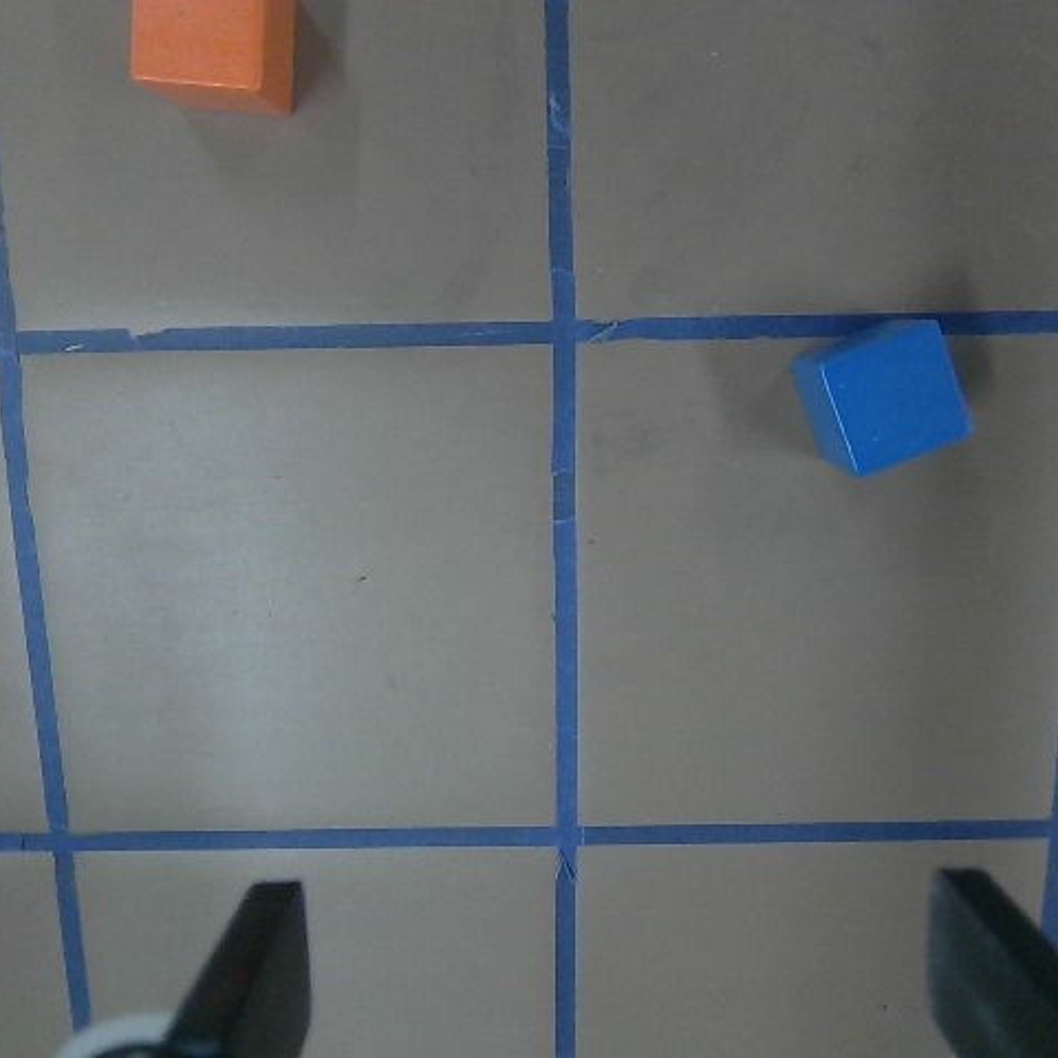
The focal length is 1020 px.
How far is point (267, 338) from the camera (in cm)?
44.5
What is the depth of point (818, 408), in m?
0.421
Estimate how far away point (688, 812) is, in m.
0.487
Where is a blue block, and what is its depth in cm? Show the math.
Position in the image: (880, 391)
Edge pixels: (812, 422), (953, 371)
Span in the image = sqrt((953 - 812)**2 + (422 - 371)**2) = 150 px
Physical span ~ 5.7 cm
Distance = focal length * physical span / span in the image = 1020 * 5.7 / 150 = 38.8 cm
